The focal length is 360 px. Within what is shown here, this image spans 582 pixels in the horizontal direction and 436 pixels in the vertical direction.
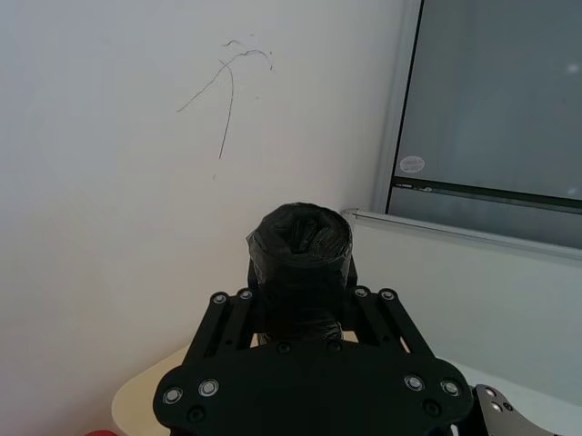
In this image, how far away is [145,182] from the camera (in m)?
0.335

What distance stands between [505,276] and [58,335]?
0.760 meters

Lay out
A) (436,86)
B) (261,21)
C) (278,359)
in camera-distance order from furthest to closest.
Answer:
1. (436,86)
2. (261,21)
3. (278,359)

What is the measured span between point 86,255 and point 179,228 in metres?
0.109

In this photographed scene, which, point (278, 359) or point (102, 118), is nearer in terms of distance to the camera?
point (278, 359)

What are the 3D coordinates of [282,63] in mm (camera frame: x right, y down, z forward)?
(-11, -210, 480)

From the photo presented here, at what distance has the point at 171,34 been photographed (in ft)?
1.031

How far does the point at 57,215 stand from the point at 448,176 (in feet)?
3.202

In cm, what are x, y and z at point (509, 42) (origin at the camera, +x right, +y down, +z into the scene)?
(55.7, -44.9, 89.9)

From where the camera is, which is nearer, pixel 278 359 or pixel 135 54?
pixel 278 359

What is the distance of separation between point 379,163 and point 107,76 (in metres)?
0.891

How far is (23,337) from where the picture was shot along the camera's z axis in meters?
0.265

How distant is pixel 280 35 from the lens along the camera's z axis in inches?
18.05

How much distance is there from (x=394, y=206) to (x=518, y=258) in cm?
43.5

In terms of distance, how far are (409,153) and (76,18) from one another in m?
0.950

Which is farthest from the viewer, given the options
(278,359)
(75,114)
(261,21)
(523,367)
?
(523,367)

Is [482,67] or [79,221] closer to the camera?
[79,221]

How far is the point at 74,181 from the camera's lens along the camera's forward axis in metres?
0.272

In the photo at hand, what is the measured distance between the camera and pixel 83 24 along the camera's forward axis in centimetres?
24.8

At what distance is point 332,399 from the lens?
10.0cm

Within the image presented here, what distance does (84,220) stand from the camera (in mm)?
288

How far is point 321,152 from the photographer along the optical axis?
668mm

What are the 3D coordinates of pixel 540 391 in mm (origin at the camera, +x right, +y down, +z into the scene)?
(505, 348, 714)
